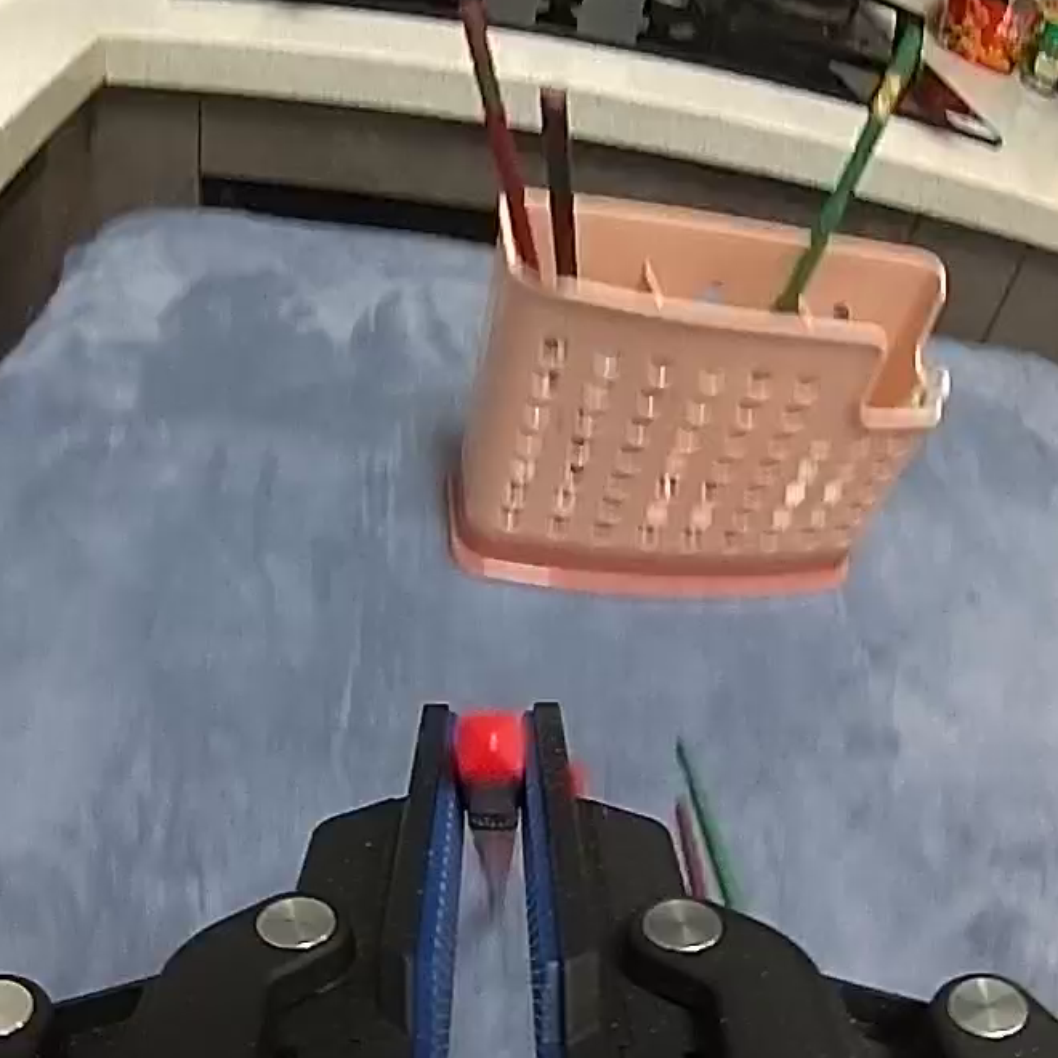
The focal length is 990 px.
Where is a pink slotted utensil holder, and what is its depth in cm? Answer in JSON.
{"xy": [661, 436], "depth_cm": 36.0}
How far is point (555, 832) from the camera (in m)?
0.092
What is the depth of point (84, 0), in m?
0.700
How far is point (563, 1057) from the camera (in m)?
0.066
